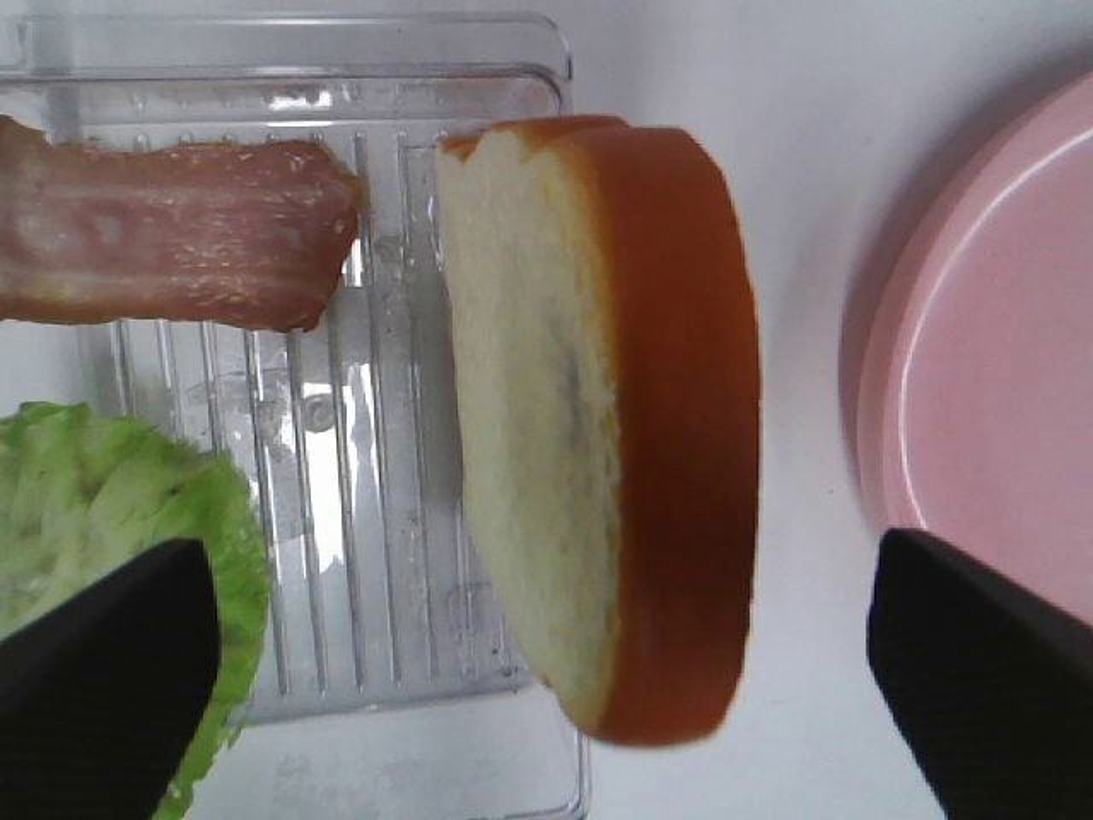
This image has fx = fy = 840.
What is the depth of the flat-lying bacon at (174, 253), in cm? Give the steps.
Physical size ≈ 4.4 cm
Endpoints: (169, 318), (183, 146)
Size in the image = sqrt((183 - 169)^2 + (318 - 146)^2) = 173 px
Distance = focal length * physical size / size in the image = 840 * 4.4 / 173 = 21.4 cm
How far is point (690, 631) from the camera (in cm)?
11.0
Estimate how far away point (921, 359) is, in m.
0.25
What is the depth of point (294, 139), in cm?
22.4
